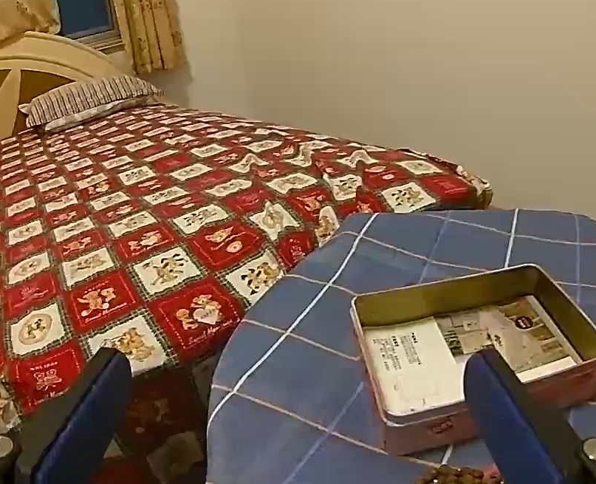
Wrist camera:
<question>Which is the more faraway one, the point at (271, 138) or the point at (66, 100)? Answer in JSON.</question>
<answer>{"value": "point at (66, 100)"}</answer>
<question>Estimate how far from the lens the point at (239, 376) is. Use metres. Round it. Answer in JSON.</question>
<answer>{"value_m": 0.4}</answer>
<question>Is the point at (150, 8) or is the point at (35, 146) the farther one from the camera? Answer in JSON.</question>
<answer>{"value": "point at (150, 8)"}</answer>
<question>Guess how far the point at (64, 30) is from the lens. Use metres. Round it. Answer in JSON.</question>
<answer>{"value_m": 1.9}</answer>
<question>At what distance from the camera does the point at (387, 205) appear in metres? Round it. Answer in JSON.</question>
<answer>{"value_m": 0.7}</answer>
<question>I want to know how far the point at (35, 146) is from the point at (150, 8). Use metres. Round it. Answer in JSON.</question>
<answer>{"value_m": 1.0}</answer>
